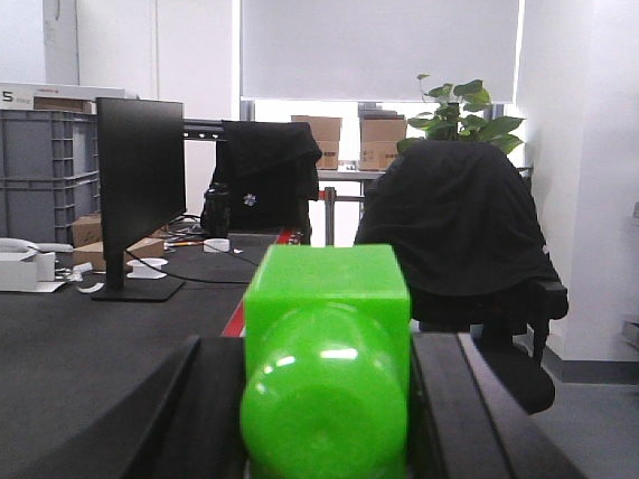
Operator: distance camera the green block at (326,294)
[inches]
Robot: 4 in
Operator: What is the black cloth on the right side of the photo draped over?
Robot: The black cloth is draped over the back of a chair.
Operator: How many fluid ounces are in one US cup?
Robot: 8 fluid ounces
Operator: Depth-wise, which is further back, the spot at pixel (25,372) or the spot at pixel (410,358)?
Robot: the spot at pixel (25,372)
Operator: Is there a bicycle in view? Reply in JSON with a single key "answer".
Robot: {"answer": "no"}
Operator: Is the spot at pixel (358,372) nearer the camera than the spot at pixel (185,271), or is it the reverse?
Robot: the spot at pixel (358,372)
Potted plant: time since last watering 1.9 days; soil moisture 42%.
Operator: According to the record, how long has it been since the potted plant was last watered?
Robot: The potted plant was last watered 1.9 days ago.
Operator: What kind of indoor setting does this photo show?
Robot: An office or lab workspace
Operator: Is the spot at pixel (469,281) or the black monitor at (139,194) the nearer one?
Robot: the black monitor at (139,194)
